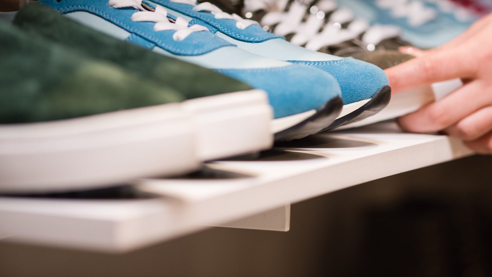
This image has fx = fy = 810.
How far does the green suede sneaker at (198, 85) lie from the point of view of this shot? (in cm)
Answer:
44.0
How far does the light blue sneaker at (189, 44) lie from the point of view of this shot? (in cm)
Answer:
49.3
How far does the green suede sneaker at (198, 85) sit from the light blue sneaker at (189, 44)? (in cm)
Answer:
5.9
